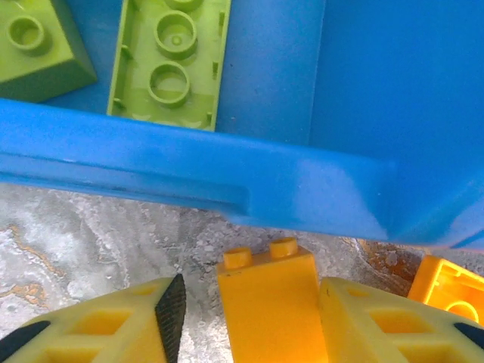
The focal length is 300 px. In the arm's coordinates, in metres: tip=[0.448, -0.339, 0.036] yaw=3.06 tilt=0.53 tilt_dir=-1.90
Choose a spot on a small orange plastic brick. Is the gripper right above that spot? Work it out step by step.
Small orange plastic brick: pixel (268, 302)
Spot straight below the gripper: (249, 293)
Gap right in the picture ≈ 0.005 m
Gap up in the picture ≈ -0.003 m
Picture right, in the arm's axes = (cos(yaw), sin(yaw)) = (cos(3.06), sin(3.06)) = (-0.997, 0.082)
Picture up, in the arm's axes = (-sin(yaw), cos(yaw)) = (-0.082, -0.997)
Move = gap right × picture right + gap up × picture up = 0.005 × (-0.997, 0.082) + (-0.003) × (-0.082, -0.997) = (-0.005, 0.003) m
Target = tip + move = (0.448, -0.339) + (-0.005, 0.003) = (0.443, -0.336) m
Distance to move = √((-0.005)² + 0.003²) = 0.006 m
Lined up (within 0.02 m)? 0.006 < 0.02, so yes
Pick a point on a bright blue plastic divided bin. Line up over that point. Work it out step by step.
Bright blue plastic divided bin: pixel (189, 162)
Spot straight below the gripper: (249, 293)
Gap right in the picture ≈ -0.017 m
Gap up in the picture ≈ 0.036 m
Picture right, in the arm's axes = (cos(yaw), sin(yaw)) = (cos(3.06), sin(3.06)) = (-0.997, 0.082)
Picture up, in the arm's axes = (-sin(yaw), cos(yaw)) = (-0.082, -0.997)
Move = gap right × picture right + gap up × picture up = -0.017 × (-0.997, 0.082) + 0.036 × (-0.082, -0.997) = (0.014, -0.037) m
Target = tip + move = (0.448, -0.339) + (0.014, -0.037) = (0.462, -0.376) m
Distance to move = √(0.014² + (-0.037)²) = 0.040 m
Lined up before moving (within 0.02 m)? 0.040 ≥ 0.02, so no
